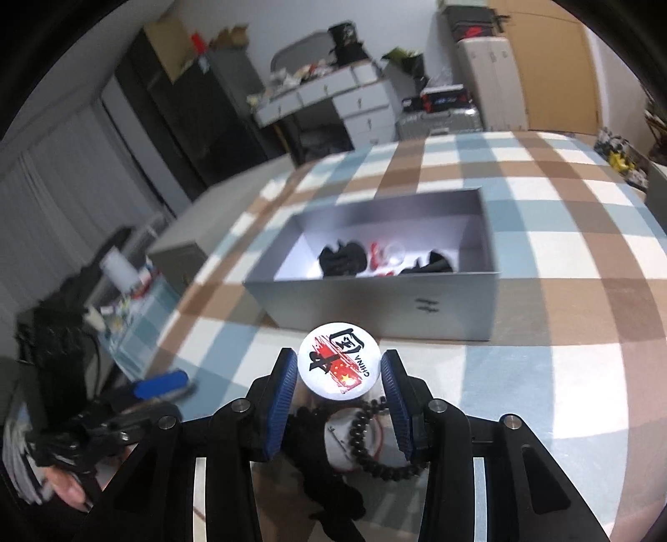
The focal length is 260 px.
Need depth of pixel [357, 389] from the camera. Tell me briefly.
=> In camera coordinates, pixel [357, 389] has a depth of 117 millimeters.
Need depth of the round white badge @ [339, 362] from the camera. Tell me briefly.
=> In camera coordinates, the round white badge @ [339, 362] has a depth of 125 millimeters.
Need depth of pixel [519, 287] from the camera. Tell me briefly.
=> In camera coordinates, pixel [519, 287] has a depth of 167 millimeters.
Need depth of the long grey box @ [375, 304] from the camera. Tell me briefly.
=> In camera coordinates, the long grey box @ [375, 304] has a depth of 160 millimeters.
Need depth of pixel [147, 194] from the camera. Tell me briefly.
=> In camera coordinates, pixel [147, 194] has a depth of 2438 millimeters.
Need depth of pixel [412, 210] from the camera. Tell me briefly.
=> In camera coordinates, pixel [412, 210] has a depth of 205 millimeters.
